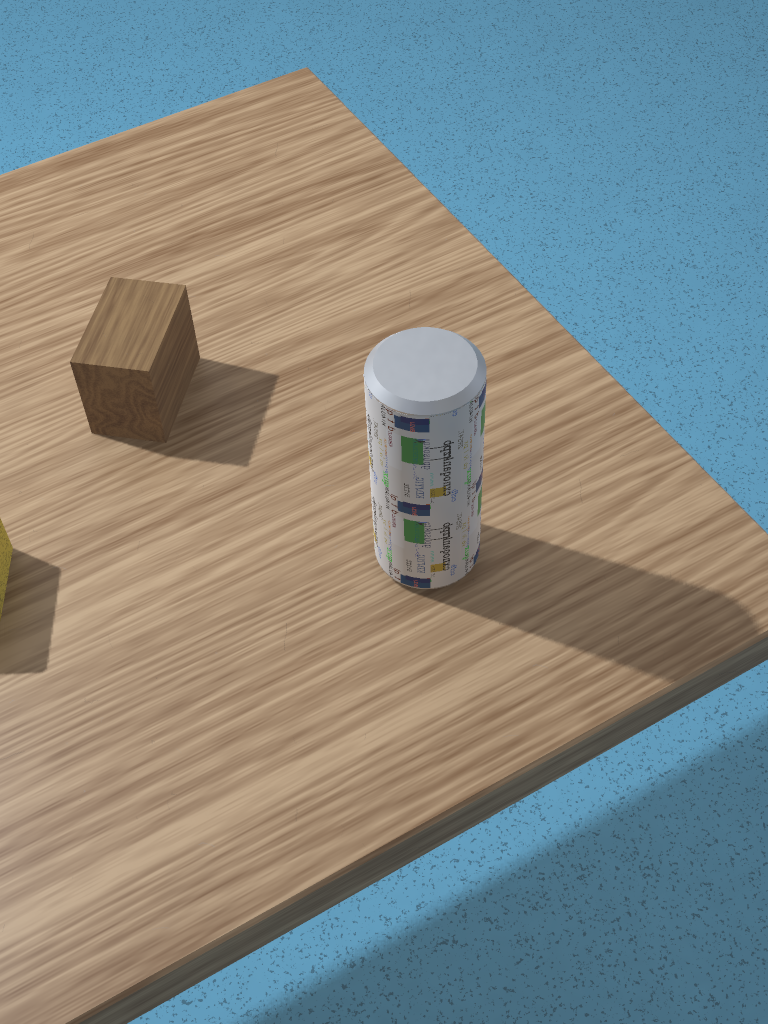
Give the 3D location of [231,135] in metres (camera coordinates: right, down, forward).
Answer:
(-0.104, -0.257, 0.893)

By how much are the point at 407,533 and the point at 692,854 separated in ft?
2.829

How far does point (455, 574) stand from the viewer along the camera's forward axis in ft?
2.109

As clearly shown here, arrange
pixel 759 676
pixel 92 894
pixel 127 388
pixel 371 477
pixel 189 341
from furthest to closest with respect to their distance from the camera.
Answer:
pixel 759 676 → pixel 189 341 → pixel 127 388 → pixel 371 477 → pixel 92 894

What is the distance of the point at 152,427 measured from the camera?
710 mm

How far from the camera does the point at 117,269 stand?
0.810 meters

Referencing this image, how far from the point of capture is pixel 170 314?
701 millimetres

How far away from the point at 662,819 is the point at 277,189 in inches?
32.43

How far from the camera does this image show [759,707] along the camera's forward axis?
1.448 metres

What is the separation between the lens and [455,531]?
61.6 centimetres

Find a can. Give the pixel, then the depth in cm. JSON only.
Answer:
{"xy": [426, 454], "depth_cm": 56.7}

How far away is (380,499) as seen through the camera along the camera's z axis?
1.998ft

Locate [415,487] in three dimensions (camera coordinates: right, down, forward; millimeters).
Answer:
(14, -11, 586)

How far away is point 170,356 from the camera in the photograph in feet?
2.316

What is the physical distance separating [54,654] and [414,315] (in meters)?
0.293

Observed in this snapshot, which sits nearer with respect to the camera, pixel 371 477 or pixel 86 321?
pixel 371 477

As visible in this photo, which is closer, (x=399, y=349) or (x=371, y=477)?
(x=399, y=349)

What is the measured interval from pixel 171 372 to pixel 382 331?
131mm
